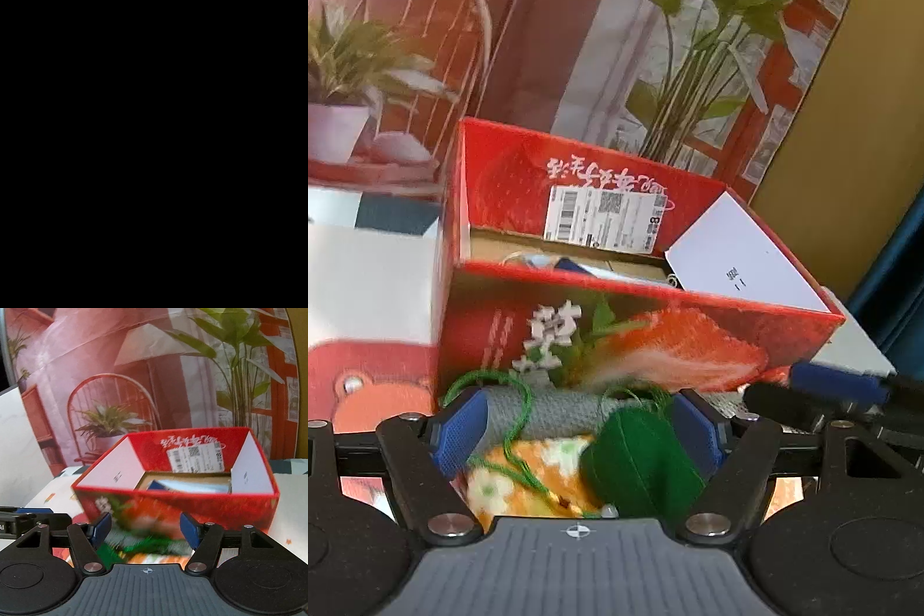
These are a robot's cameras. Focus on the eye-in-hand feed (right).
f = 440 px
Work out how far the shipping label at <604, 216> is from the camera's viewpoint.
Depth: 42.7 centimetres.
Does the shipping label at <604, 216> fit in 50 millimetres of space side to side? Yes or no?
No.
